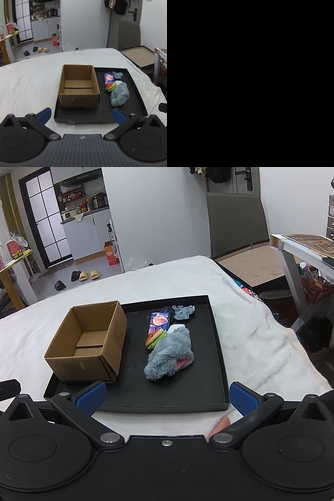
The black tray at pixel <216, 347> lies at a distance from the grey plush at pixel <170, 356> of about 137 mm.
The z-distance from the camera to the spot at pixel <70, 217> is 2140 mm.
The black tray at pixel <216, 347> sits 449 mm from the camera.
